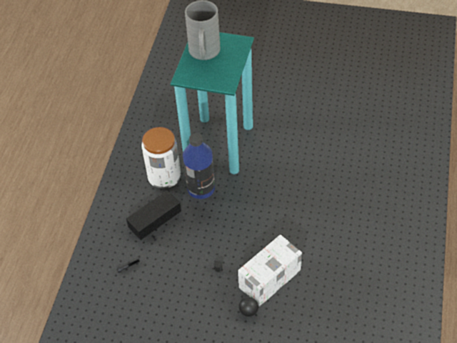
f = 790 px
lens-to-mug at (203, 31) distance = 1.71 meters.
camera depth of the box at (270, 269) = 1.70 meters.
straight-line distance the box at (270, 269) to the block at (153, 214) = 0.32 meters.
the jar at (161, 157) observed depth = 1.84 meters.
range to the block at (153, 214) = 1.85 meters.
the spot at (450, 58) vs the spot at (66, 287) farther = The spot at (450, 58).
